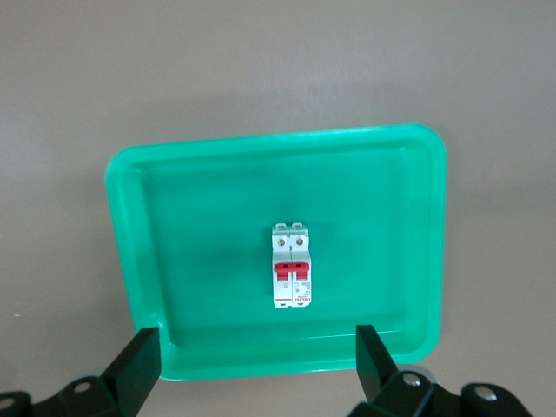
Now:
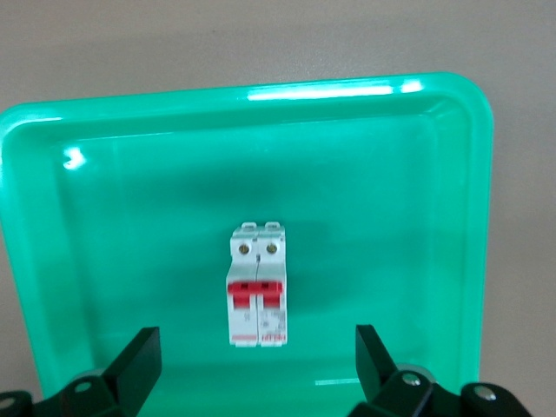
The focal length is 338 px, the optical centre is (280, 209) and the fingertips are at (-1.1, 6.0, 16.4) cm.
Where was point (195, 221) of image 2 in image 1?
[243, 222]
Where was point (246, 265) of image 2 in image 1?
[283, 252]
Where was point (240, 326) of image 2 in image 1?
[281, 291]
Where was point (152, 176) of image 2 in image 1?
[212, 191]
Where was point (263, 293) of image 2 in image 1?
[296, 270]
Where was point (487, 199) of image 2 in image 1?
[443, 207]
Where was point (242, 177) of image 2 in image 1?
[275, 192]
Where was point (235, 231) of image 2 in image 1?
[273, 230]
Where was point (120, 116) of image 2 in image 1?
[195, 155]
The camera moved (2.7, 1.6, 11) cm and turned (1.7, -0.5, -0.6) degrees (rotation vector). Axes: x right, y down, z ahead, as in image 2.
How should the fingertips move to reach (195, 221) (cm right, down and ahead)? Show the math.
Match in image 1: (243, 222)
Lens distortion: small
With the camera's turn undone = (243, 222) rotated by (-1.7, 0.5, 0.6) degrees = (246, 232)
Parallax in x = 246 - 195 = 51 px
Pixels from centre = 246 - 280 = -34 px
Depth = (focal length * move right - pixels from centre * move ahead) / parallax = (338 * 2.7 - (-34) * 11) / 51 = (912.6 - (-374)) / 51 = 1286.6 / 51 = 25.2 cm
Right of the camera = (x - centre x) * depth / focal length = (195 - 280) * 25.2 / 338 = -6.3 cm
Down from the camera = (y - centre y) * depth / focal length = (221 - 209) * 25.2 / 338 = 0.9 cm
Offset = (right, down, depth) - fingertips = (-6.3, 0.9, 25.2) - (-1.1, 6.0, 16.4) = (-5.2, -5.1, 8.8) cm
Is that point where the fingertips would close? no
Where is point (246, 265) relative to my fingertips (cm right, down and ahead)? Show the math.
Match in image 1: (283, 252)
Lens distortion: small
With the camera's turn undone = (283, 252) rotated by (-1.7, 0.5, 0.6) degrees = (285, 262)
Parallax in x = 285 - 246 = 39 px
Pixels from centre = 285 - 280 = 5 px
Depth = (focal length * move right - pixels from centre * move ahead) / parallax = (338 * 2.7 - 5 * 11) / 39 = (912.6 - 55) / 39 = 857.6 / 39 = 22.0 cm
Right of the camera = (x - centre x) * depth / focal length = (246 - 280) * 22.0 / 338 = -2.2 cm
Down from the camera = (y - centre y) * depth / focal length = (265 - 209) * 22.0 / 338 = 3.6 cm
Offset = (right, down, depth) - fingertips = (-2.2, 3.6, 22.0) - (-1.1, 6.0, 16.4) = (-1.1, -2.4, 5.6) cm
Is that point where the fingertips would close? no
